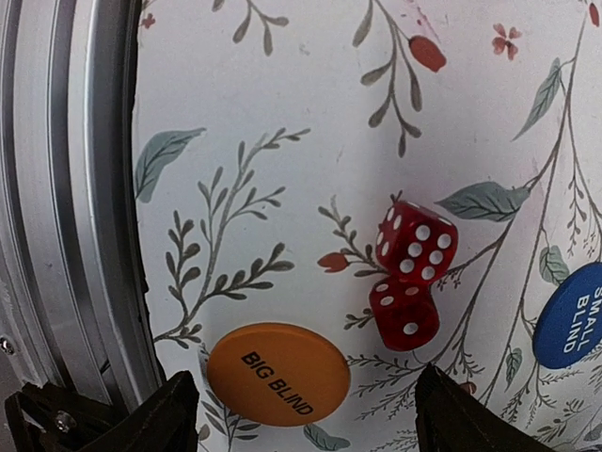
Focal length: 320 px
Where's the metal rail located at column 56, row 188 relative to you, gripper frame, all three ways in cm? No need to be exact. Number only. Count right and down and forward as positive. (-8, -6, 2)
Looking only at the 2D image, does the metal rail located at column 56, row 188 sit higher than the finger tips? yes
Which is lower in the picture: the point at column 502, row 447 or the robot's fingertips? the point at column 502, row 447
